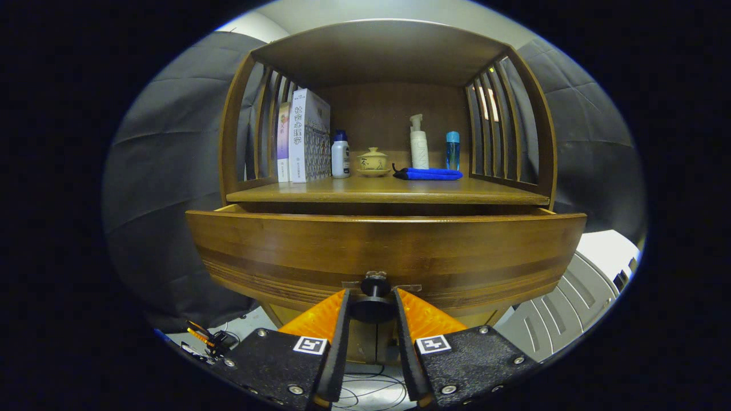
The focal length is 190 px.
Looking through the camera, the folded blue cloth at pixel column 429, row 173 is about 37.6 centimetres away.
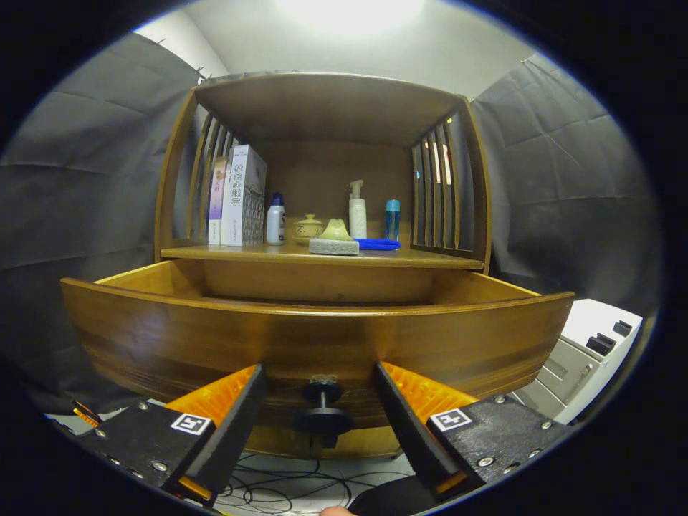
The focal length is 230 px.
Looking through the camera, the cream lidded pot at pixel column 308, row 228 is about 52.7 centimetres away.
